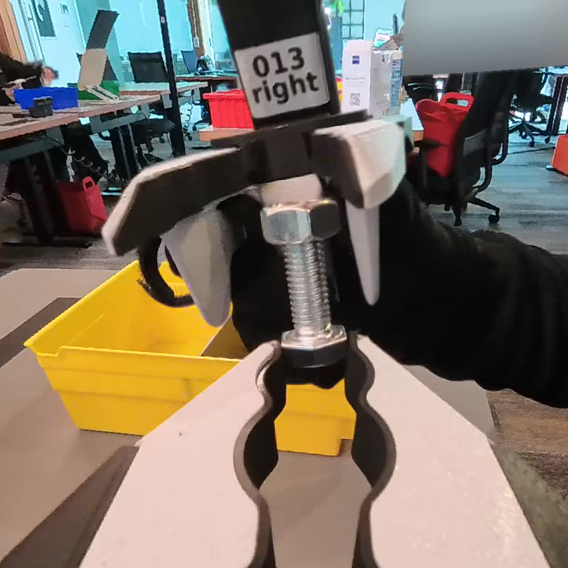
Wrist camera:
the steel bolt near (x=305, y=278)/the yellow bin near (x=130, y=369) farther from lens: The yellow bin.
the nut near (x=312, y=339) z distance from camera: 5.1 inches.
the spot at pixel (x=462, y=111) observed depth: 91.5 inches.
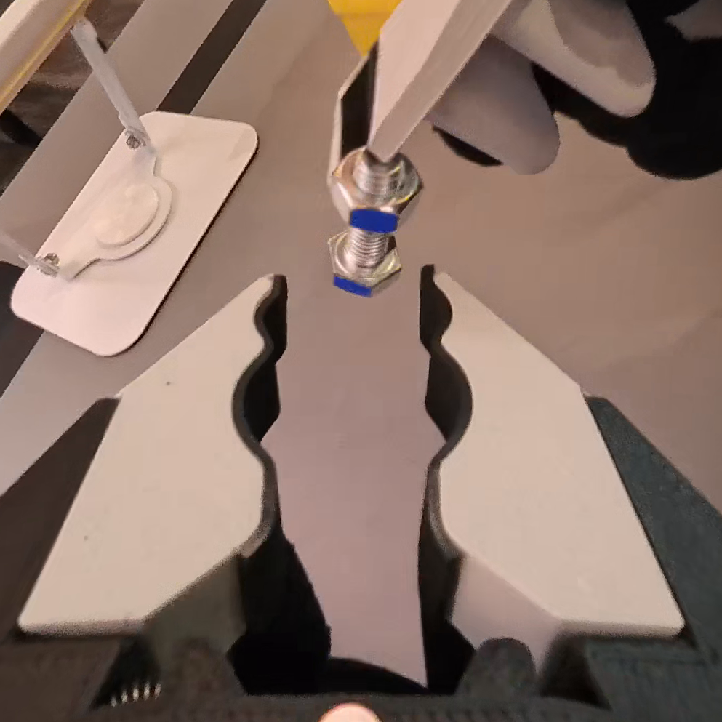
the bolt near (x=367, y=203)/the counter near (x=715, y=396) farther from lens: The counter.
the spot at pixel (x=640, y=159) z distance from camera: 7.8 inches.
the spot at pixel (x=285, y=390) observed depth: 14.8 inches.
